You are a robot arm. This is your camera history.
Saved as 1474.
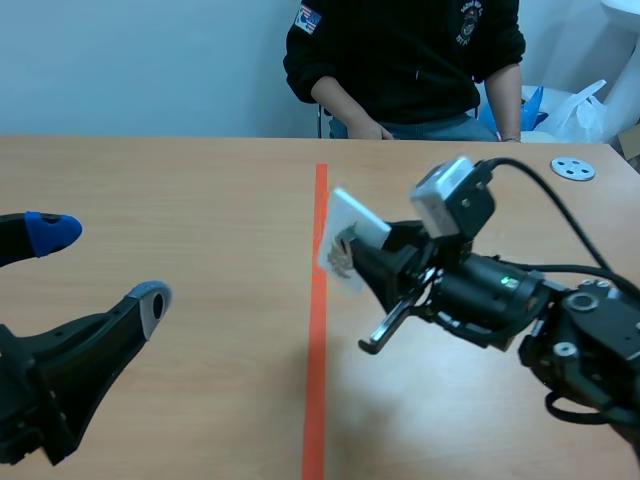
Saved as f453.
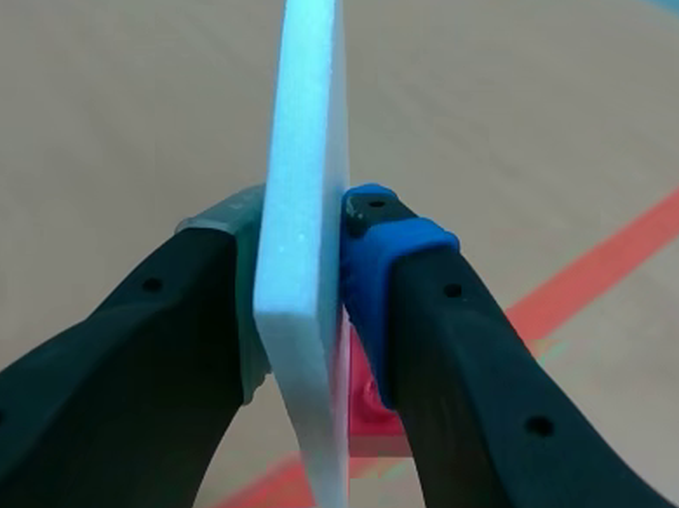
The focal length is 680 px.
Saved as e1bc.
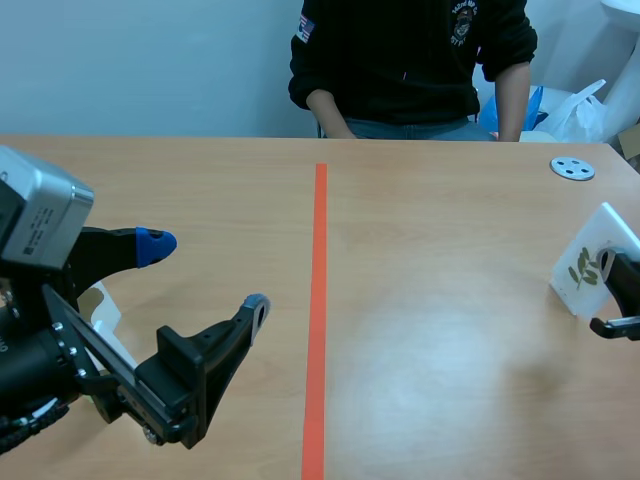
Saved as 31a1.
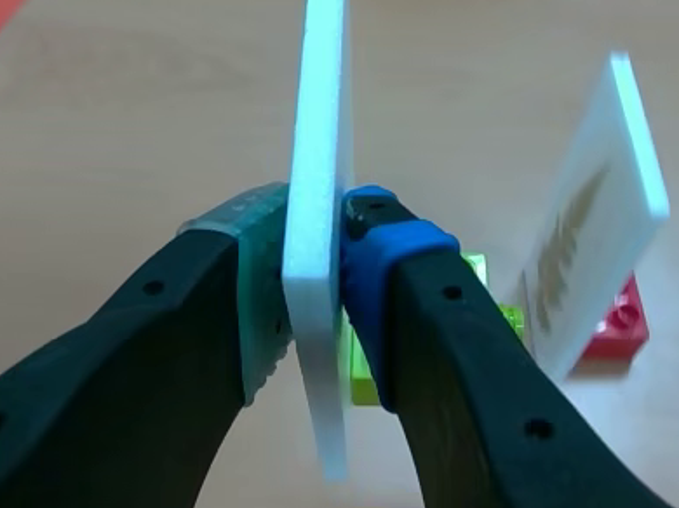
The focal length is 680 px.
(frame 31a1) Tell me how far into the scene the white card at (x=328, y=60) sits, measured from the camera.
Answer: ~104mm
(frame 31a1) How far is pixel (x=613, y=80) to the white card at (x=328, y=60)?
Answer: ~122mm
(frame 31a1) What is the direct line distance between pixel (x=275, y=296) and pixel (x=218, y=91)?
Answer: ~264mm
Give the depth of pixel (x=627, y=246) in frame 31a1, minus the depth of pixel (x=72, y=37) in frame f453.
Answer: -274mm
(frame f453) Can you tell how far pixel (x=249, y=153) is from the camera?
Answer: ~377mm
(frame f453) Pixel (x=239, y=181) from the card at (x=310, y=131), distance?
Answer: ~273mm
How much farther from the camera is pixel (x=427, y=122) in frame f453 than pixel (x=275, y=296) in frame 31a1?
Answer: 285mm
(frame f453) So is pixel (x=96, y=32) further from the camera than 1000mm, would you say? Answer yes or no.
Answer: no
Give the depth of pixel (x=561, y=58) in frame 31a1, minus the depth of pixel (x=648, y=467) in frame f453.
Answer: 104mm
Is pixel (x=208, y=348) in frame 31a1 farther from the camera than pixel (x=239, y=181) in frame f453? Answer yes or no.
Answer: no
